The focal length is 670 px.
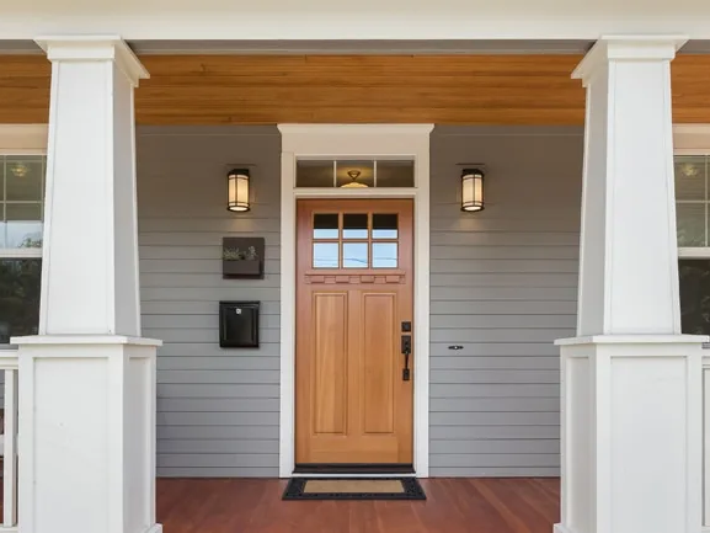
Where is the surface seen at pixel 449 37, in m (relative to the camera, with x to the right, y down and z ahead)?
(0.41, -1.00, 2.92)

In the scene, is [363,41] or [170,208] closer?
[363,41]

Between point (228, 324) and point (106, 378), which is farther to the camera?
point (228, 324)

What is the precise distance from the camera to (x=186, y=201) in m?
4.80

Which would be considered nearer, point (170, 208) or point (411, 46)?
point (411, 46)

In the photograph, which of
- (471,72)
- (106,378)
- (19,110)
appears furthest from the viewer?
(19,110)

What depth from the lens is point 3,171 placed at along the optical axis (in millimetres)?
4838

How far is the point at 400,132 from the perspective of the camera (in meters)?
4.75

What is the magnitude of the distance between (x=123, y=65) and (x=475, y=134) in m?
2.62

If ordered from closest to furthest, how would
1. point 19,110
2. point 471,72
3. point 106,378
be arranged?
1. point 106,378
2. point 471,72
3. point 19,110

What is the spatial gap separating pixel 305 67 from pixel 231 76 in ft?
1.52

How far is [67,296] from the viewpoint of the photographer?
278 centimetres

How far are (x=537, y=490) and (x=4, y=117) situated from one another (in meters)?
4.38

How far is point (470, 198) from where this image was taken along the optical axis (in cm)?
469

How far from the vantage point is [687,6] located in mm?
2880

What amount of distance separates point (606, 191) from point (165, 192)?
123 inches

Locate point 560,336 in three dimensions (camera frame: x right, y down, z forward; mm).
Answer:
(1466, 500, 4775)

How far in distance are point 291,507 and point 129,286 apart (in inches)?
68.4

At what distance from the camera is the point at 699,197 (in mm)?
4826

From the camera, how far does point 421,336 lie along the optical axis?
4743 millimetres

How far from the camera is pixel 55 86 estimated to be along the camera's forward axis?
9.35 ft

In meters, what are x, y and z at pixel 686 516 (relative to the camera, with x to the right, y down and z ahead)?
(1.36, 1.02, 2.75)

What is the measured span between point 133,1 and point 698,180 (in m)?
3.99
